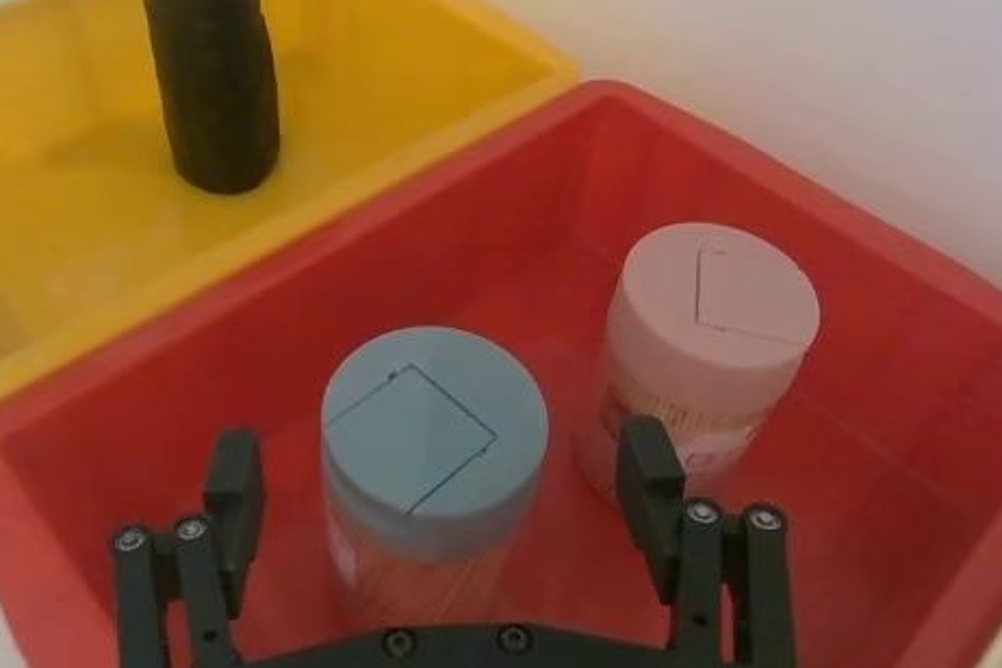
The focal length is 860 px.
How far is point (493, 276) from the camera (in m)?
0.337
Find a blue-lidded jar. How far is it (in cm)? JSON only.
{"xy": [432, 441], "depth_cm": 18.3}
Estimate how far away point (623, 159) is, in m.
0.326
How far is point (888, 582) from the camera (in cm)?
26.6
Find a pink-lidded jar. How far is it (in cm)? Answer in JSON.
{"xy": [708, 330], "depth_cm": 21.1}
